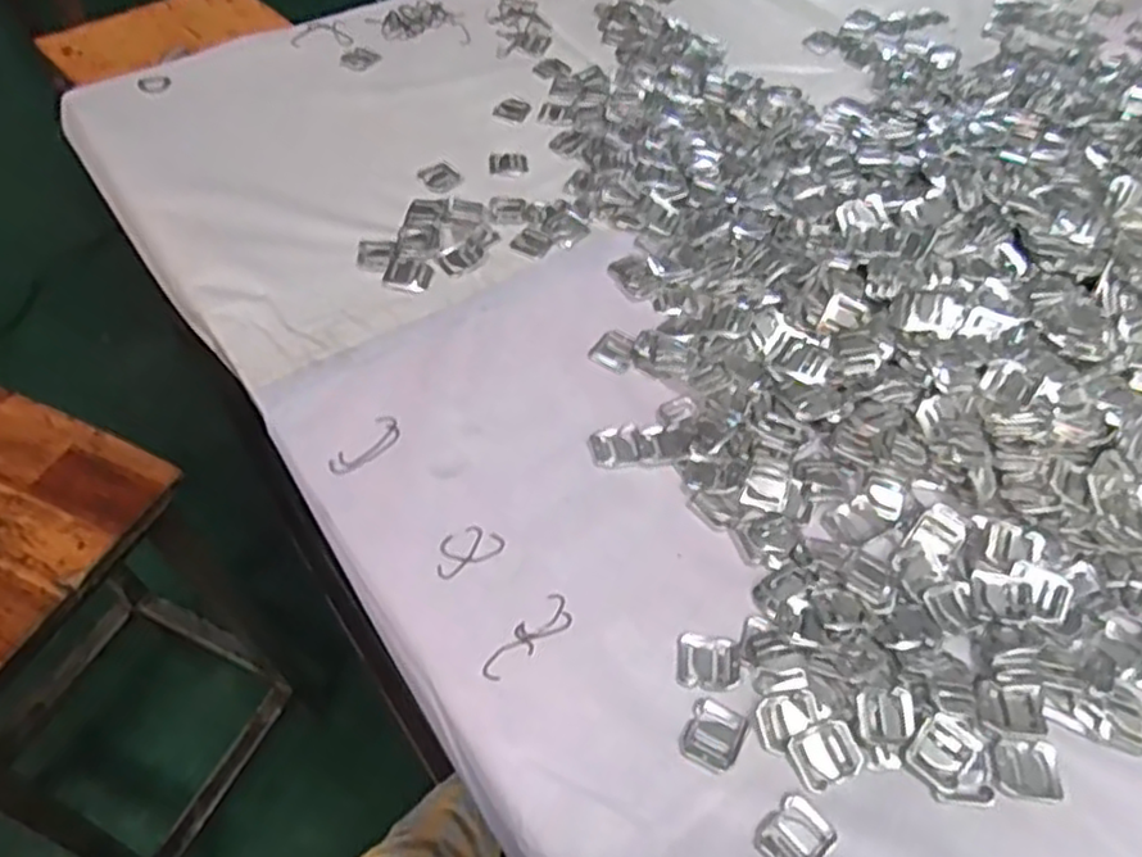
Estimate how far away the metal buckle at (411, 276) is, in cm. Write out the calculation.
Edge pixels: (386, 268), (431, 281)
Real size ≈ 3.7 cm
Size in the image = √((431 − 386)² + (281 − 268)²) = 47 px
Focal length ≈ 840 px
Distance from the camera = focal length × real size ÷ size in the image = 840 × 3.7 ÷ 47 = 66.1 cm
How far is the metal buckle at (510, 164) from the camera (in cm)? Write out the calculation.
Edge pixels: (488, 163), (528, 164)
Real size ≈ 3.6 cm
Size in the image = √((528 − 488)² + (164 − 163)²) = 40 px
Distance from the camera = focal length × real size ÷ size in the image = 840 × 3.6 ÷ 40 = 75.6 cm
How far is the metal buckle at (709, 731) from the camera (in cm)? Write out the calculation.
Edge pixels: (727, 707), (700, 765)
Real size ≈ 3.5 cm
Size in the image = √((727 − 700)² + (765 − 707)²) = 64 px
Distance from the camera = focal length × real size ÷ size in the image = 840 × 3.5 ÷ 64 = 45.9 cm
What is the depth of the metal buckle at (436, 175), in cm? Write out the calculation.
Edge pixels: (429, 165), (452, 190)
Real size ≈ 3.0 cm
Size in the image = √((452 − 429)² + (190 − 165)²) = 34 px
Distance from the camera = focal length × real size ÷ size in the image = 840 × 3.0 ÷ 34 = 74.1 cm
